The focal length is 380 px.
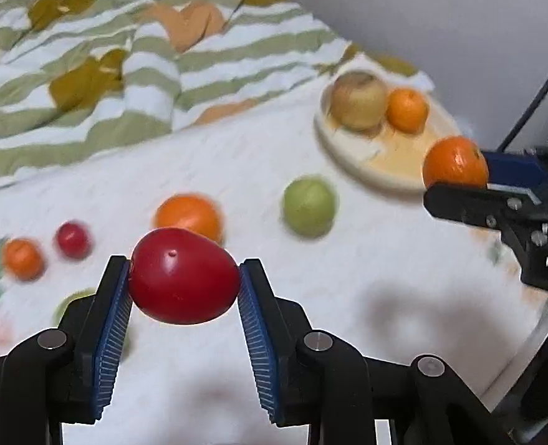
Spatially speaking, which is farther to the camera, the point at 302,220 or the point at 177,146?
the point at 177,146

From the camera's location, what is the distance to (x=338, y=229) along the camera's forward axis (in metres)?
0.378

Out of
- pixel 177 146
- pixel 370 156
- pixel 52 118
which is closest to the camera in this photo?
pixel 177 146

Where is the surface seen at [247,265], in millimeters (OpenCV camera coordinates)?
(-8, 13, 117)

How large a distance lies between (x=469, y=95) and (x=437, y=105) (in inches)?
20.73

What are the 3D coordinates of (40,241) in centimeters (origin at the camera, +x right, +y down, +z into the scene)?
(-21.0, 2.3, 30.4)

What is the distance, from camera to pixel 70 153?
58.2cm

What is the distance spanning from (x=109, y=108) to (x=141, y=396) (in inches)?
20.01

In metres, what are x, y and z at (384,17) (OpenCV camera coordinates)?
(0.356, -0.579, 0.990)

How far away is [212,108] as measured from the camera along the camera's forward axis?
704mm

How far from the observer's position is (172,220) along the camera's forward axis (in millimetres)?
301

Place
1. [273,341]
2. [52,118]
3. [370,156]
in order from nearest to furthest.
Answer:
[273,341], [370,156], [52,118]

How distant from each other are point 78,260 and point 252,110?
29.3 cm

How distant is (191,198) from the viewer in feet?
1.030

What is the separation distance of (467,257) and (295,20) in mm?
850

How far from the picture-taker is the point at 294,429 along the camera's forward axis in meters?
0.262

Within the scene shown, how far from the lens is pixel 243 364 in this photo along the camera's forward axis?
0.285 meters

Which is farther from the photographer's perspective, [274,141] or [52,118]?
[52,118]

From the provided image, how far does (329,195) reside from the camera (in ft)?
1.133

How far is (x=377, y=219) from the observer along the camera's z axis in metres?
0.394

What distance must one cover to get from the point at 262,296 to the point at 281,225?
26.6 centimetres

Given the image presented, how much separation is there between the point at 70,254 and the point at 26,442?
279 mm

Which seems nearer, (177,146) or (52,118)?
(177,146)
